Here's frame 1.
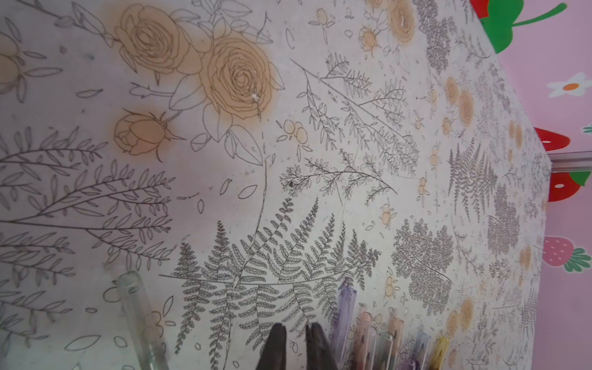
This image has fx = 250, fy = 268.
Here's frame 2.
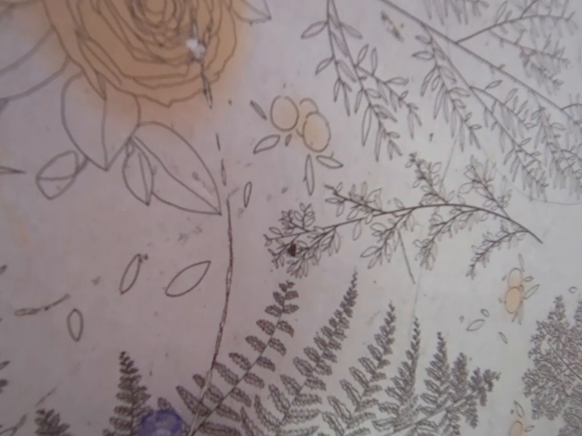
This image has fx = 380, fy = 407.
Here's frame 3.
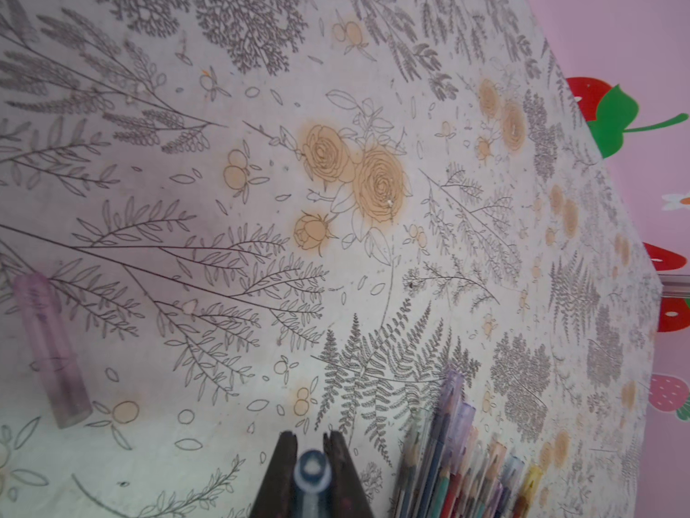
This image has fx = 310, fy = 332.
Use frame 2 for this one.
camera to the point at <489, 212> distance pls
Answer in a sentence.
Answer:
It's 0.143 meters away.
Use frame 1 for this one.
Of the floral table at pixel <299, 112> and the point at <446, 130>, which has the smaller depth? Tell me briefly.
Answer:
Should be the floral table at pixel <299, 112>.
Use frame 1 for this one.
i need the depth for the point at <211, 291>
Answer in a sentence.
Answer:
The point at <211, 291> sits about 0.130 meters away.
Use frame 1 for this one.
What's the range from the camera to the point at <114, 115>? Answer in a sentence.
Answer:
I'd say 0.107 meters.
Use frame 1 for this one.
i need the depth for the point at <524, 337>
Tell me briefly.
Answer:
0.462 meters or so.
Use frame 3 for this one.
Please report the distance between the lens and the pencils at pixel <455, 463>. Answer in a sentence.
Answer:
I'd estimate 0.233 meters.
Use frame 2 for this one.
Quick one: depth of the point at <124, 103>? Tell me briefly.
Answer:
Roughly 0.079 meters from the viewpoint.
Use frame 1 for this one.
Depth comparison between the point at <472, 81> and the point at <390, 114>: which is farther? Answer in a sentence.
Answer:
The point at <472, 81> is deeper.
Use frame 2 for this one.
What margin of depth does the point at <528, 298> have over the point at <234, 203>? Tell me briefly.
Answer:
0.065 meters farther.
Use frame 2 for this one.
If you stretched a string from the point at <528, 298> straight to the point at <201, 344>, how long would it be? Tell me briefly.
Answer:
About 0.133 meters, straight-line.
